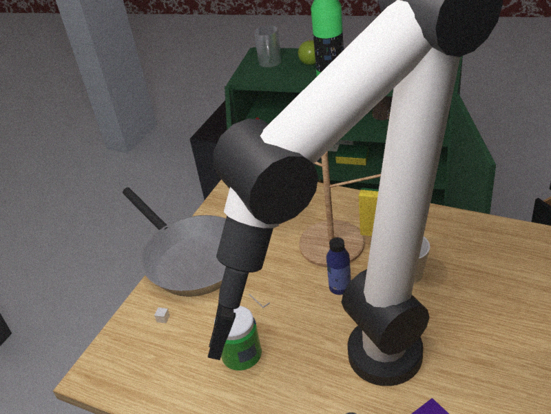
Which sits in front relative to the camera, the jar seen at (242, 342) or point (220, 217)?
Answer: the jar seen at (242, 342)
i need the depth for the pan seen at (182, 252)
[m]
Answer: 1.50 meters
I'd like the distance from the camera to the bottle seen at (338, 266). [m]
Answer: 1.30 meters
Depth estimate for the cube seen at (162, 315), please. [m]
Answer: 1.34 meters
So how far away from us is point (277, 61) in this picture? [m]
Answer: 2.12 meters
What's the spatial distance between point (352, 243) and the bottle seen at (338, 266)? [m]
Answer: 0.16 meters
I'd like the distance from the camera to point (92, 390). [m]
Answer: 1.24 meters
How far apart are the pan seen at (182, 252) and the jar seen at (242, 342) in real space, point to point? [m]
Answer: 0.39 meters
